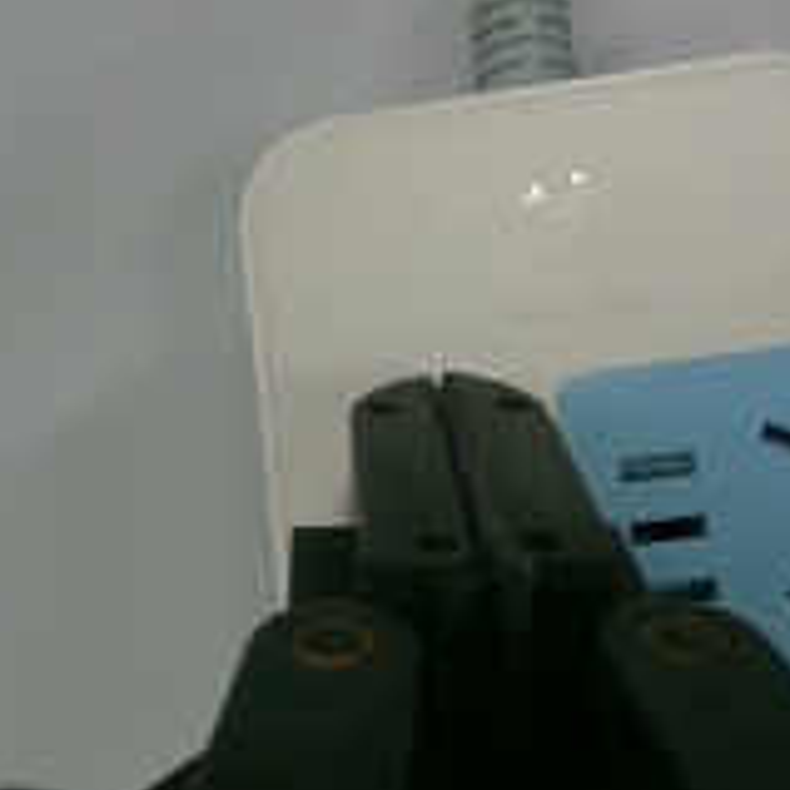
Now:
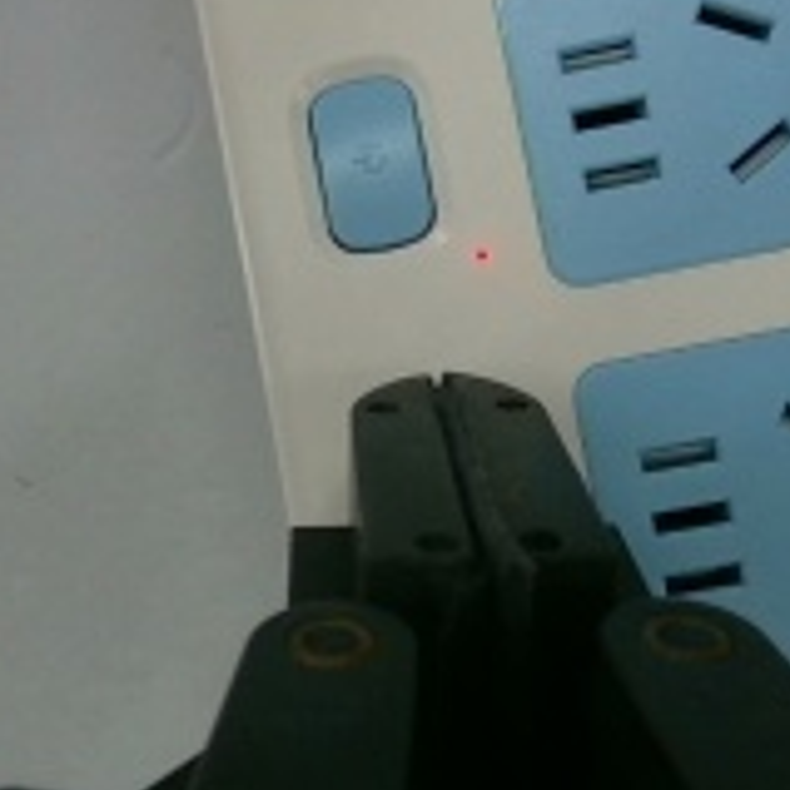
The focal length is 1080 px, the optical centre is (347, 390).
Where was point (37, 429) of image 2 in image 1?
out of view
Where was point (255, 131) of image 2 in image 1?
out of view
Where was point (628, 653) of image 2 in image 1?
on the gripper
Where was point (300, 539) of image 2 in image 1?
on the gripper
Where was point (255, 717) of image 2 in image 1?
on the gripper
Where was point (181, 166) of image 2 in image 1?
out of view
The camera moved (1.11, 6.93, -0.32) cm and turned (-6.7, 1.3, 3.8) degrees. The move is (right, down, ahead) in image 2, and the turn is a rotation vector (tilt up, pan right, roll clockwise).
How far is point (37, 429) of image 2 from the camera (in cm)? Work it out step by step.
Same point in image 1: out of view, so can't triangulate
Estimated depth ≈ 14.5 cm
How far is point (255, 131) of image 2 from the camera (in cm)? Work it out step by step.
Same point in image 1: out of view, so can't triangulate
Estimated depth ≈ 11.6 cm
